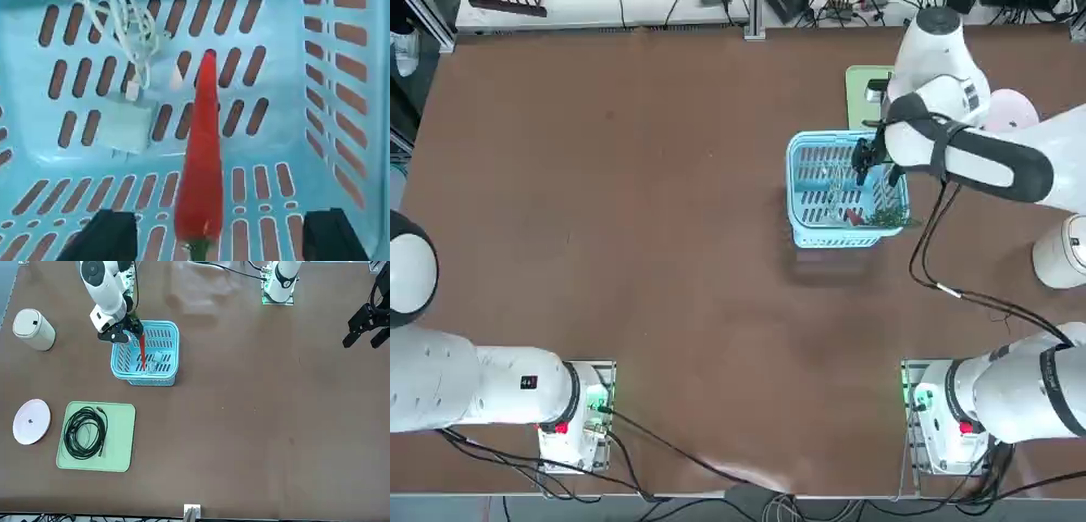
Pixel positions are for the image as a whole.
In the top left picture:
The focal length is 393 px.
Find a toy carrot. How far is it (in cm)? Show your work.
Pixel: (201, 161)
Opposite edges: (177, 195), (223, 191)
Span in pixels = √((223 − 177)² + (195 − 191)²) = 46 px
Real span ≈ 3.0 cm
Depth = focal length × real span ÷ span in pixels = 393 × 3.0 ÷ 46 = 25.6 cm
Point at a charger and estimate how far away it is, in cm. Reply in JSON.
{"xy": [127, 129], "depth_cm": 33.7}
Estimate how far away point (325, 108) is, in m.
0.286
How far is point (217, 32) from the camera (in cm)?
34.3
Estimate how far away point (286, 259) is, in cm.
24.1
